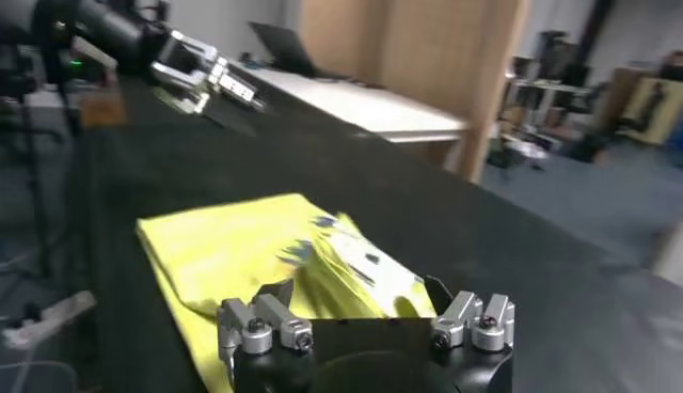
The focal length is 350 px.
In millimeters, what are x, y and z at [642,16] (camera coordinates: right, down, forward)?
(4722, -2917, 5496)

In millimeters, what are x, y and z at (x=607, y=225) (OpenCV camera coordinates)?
(2051, 183, 2696)

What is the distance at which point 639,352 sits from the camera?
327 millimetres

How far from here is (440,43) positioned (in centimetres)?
161.6

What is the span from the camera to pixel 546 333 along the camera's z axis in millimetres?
332

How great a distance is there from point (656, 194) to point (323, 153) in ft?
14.242

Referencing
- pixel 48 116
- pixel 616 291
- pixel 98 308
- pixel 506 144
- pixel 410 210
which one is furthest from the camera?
pixel 506 144

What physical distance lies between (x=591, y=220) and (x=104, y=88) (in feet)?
10.538

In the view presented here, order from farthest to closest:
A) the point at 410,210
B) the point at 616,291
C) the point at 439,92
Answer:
the point at 439,92
the point at 410,210
the point at 616,291

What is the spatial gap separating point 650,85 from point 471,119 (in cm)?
609.5

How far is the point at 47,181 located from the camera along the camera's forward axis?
6.144ft

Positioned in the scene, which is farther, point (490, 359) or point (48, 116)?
point (48, 116)

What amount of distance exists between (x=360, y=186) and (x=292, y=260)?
282 millimetres

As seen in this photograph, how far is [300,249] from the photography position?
0.330m

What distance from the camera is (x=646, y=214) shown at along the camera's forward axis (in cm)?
306.0

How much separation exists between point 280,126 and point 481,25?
1125 millimetres

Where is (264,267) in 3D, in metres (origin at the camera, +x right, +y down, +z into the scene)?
(-0.070, 0.058, 0.311)

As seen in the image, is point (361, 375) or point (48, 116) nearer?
point (361, 375)

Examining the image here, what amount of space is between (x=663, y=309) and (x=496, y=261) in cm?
18.2

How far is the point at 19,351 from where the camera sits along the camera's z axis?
1.003 meters

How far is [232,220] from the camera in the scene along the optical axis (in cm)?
37.4

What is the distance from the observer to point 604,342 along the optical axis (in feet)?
1.089

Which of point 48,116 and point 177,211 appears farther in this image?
point 48,116
